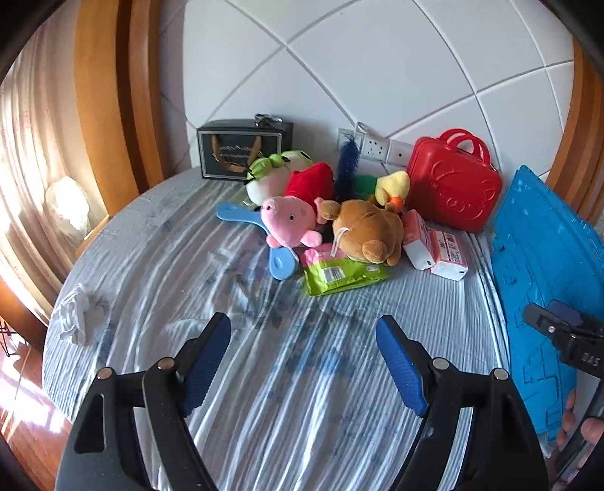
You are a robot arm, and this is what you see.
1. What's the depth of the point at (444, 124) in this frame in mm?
roughly 539 millimeters
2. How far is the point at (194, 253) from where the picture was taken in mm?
roughly 458 millimeters
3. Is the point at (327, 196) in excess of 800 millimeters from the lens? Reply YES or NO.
NO
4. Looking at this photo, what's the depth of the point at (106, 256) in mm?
roughly 428 millimeters
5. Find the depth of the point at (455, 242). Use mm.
roughly 487 millimeters
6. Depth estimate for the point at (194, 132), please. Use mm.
roughly 690 millimeters
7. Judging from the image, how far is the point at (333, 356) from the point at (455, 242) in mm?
roughly 413 millimeters
